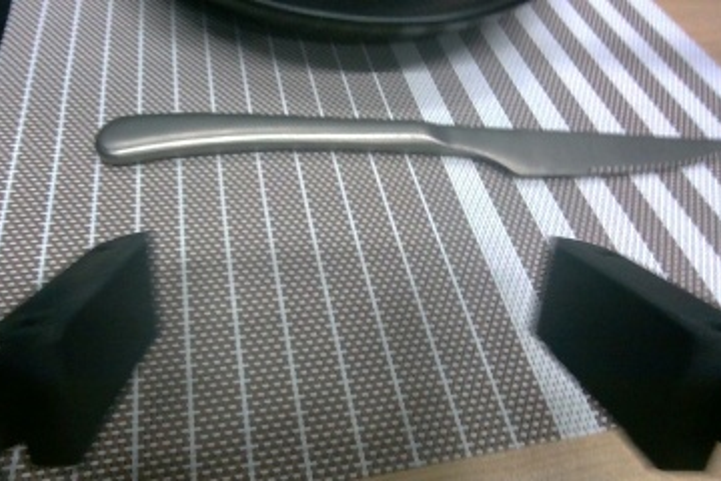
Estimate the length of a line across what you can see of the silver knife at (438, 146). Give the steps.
True size ≈ 21.6 cm
Edges: (97, 136), (703, 154)
Size in pixels = √((703 − 97)² + (154 − 136)²) = 606 px
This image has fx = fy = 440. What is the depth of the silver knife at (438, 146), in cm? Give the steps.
Depth = focal length × true size / size in pixels = 440 × 21.6 / 606 = 15.7 cm
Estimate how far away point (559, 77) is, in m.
0.183
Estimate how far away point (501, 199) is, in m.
0.146
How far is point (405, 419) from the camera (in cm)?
10.7
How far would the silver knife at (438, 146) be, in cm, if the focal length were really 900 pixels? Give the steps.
Depth = focal length × true size / size in pixels = 900 × 21.6 / 606 = 32.1 cm
